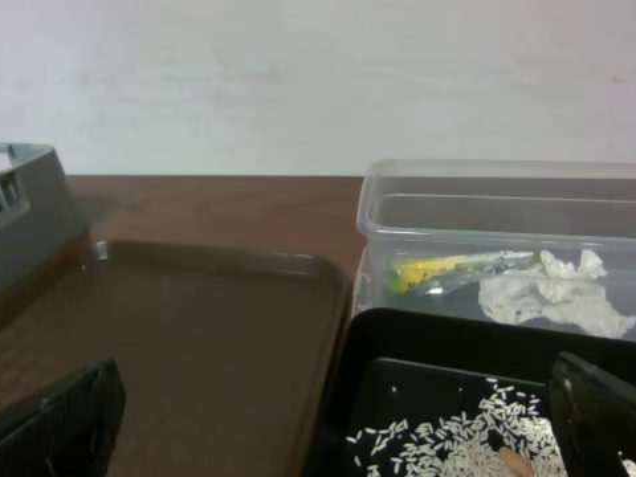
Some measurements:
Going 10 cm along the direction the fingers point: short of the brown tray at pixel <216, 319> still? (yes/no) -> yes
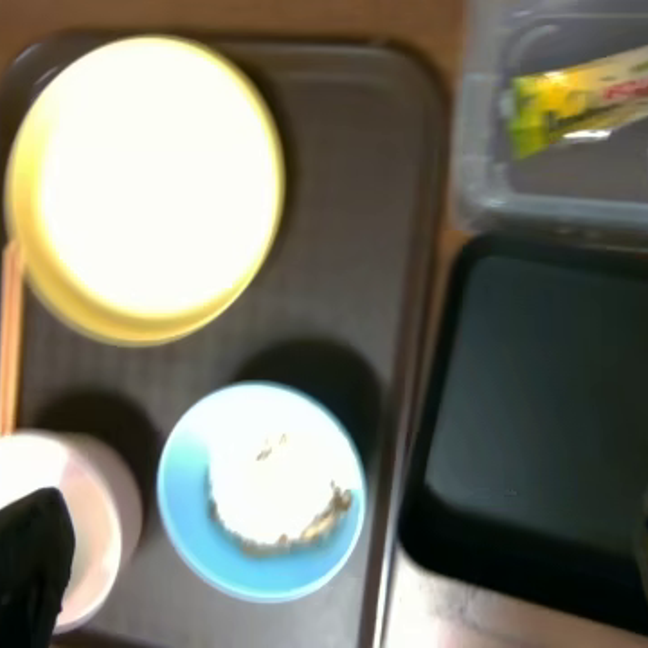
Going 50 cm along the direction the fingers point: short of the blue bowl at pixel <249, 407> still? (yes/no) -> no
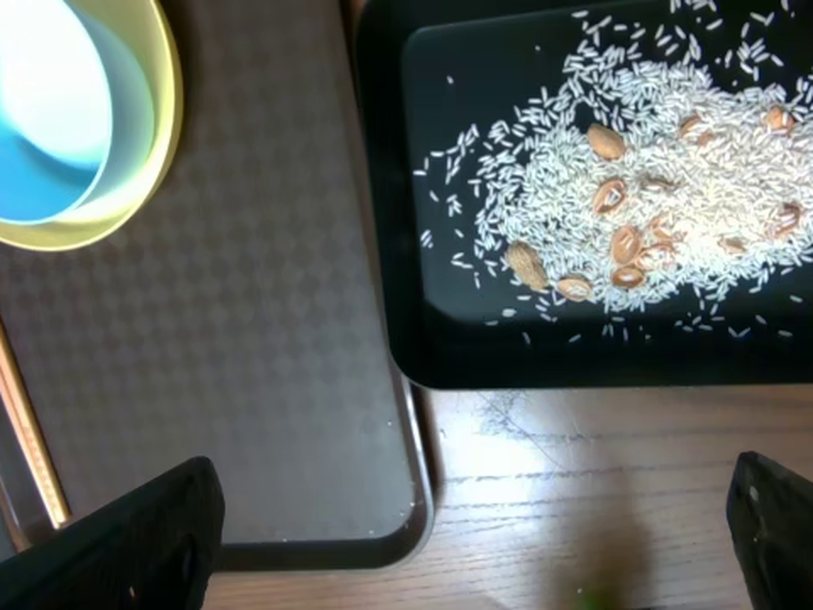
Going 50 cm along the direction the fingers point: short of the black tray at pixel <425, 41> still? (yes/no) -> no
